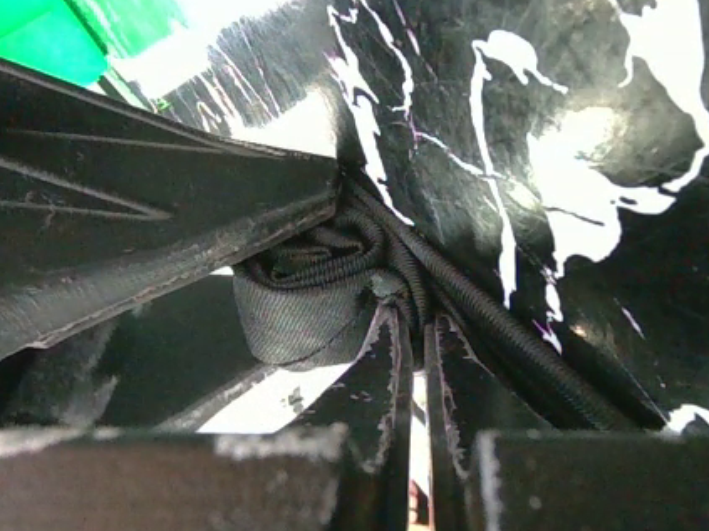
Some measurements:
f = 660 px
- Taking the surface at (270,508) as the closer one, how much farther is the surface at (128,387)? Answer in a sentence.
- From the viewpoint, the surface at (128,387) is farther than the surface at (270,508) by approximately 130 millimetres.
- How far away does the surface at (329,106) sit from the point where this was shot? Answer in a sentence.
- Along the camera's viewing axis, the surface at (329,106) is 124 millimetres out.
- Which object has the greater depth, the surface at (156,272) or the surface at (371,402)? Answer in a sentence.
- Of the pair the surface at (156,272) and the surface at (371,402), the one farther out is the surface at (156,272).
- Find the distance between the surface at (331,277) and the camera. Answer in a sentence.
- The depth of the surface at (331,277) is 137 millimetres.
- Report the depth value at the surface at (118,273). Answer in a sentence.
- From the lens, the surface at (118,273) is about 121 millimetres away.
